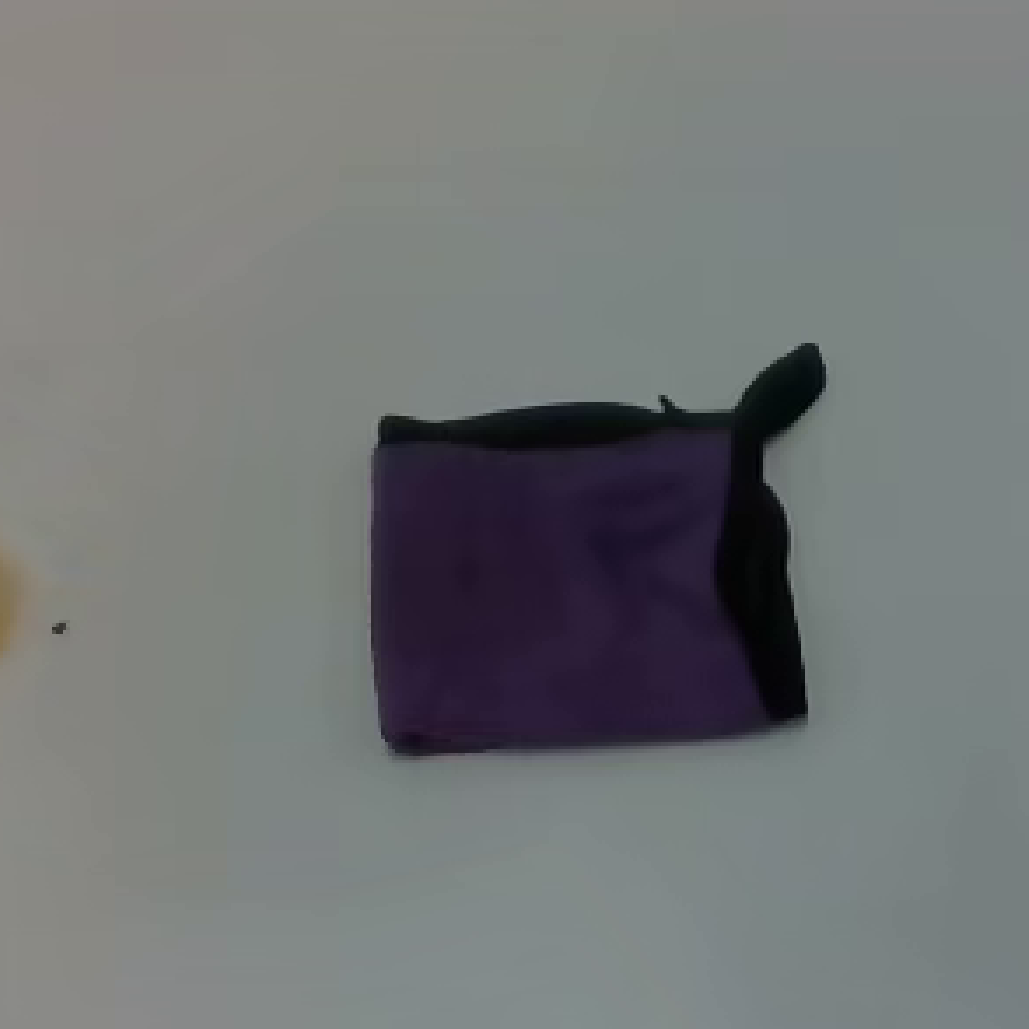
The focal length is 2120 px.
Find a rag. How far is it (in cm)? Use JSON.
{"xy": [582, 586], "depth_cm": 57.5}
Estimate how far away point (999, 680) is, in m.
0.56
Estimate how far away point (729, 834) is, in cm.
54.0
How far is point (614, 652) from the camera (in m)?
0.57
